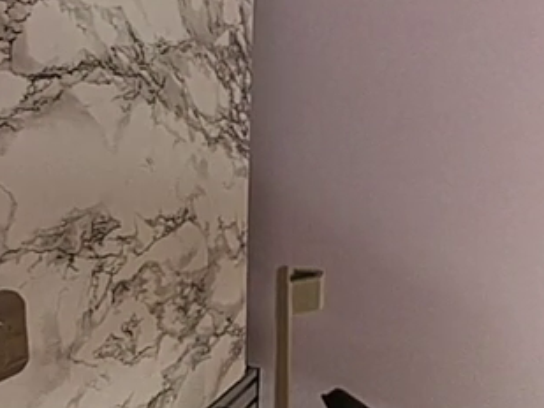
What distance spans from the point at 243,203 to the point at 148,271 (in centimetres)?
23.9

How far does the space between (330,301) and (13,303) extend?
1.645ft

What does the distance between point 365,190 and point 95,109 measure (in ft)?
1.351

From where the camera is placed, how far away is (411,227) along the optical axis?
28.36 inches

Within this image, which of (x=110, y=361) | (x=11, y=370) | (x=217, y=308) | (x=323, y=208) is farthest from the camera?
(x=323, y=208)

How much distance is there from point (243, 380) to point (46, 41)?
51.5 cm

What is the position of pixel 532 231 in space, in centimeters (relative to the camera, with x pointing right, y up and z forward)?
(31.7, -3.6, 67.8)

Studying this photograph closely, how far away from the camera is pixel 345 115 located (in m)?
0.738

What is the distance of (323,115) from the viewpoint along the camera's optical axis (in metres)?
0.746

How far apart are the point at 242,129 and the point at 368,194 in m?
0.178

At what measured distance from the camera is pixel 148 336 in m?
0.491

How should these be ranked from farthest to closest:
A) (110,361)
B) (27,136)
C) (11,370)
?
(110,361) → (27,136) → (11,370)

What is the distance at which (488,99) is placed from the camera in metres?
0.688

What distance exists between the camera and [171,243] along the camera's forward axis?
20.89 inches

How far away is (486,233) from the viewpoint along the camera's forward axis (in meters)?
0.694

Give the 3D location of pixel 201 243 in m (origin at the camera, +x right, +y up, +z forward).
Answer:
(-0.071, -0.040, 0.594)

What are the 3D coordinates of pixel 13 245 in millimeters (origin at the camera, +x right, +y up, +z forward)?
(-152, -26, 327)

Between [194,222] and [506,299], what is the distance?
0.394 meters

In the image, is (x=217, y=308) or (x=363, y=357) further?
(x=363, y=357)

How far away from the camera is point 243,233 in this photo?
715mm

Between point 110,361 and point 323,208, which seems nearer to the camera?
point 110,361

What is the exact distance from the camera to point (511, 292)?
68.7cm

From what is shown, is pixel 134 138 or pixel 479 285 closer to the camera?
pixel 134 138
